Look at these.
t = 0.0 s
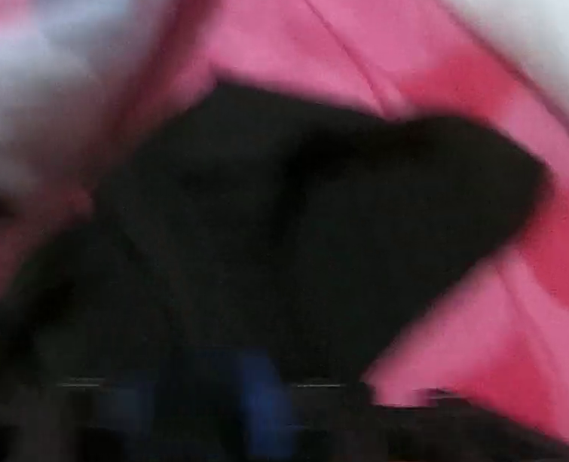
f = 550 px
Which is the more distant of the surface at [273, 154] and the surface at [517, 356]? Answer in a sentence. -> The farther one is the surface at [273, 154].
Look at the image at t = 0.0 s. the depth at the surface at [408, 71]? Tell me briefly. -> Somewhere near 0.207 m.
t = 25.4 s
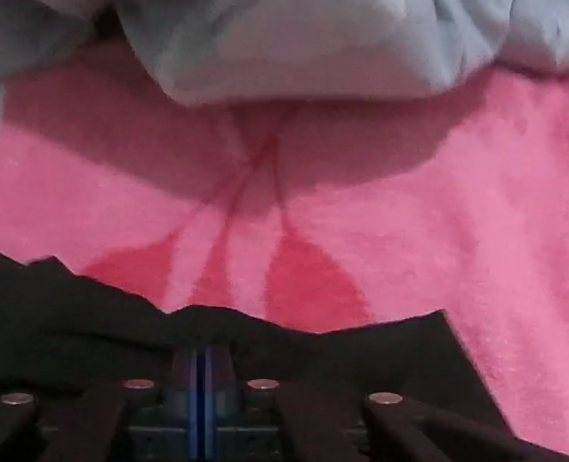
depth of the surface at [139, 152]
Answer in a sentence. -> I'd estimate 0.207 m.
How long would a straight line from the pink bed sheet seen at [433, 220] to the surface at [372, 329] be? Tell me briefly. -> About 0.069 m.
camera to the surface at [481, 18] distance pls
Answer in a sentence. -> The surface at [481, 18] sits about 0.217 m away.
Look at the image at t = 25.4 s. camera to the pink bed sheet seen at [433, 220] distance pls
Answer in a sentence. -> The pink bed sheet seen at [433, 220] sits about 0.208 m away.
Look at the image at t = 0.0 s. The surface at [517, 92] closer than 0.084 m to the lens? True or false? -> False.
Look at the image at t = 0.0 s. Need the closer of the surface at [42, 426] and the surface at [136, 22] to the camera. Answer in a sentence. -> It looks like the surface at [42, 426] is nearer.
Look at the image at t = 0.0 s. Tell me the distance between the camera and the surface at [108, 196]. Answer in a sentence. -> The camera is 0.211 m from the surface at [108, 196].
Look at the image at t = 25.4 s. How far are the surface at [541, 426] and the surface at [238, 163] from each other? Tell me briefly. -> Roughly 0.145 m.
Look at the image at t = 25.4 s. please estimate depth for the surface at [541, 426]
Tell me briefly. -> Depth: 0.168 m.
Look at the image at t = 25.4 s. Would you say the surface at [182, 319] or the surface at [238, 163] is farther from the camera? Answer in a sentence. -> The surface at [238, 163] is more distant.
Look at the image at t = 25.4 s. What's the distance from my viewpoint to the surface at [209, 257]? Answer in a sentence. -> I'd say 0.188 m.
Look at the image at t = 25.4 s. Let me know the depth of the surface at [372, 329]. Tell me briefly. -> Somewhere near 0.155 m.
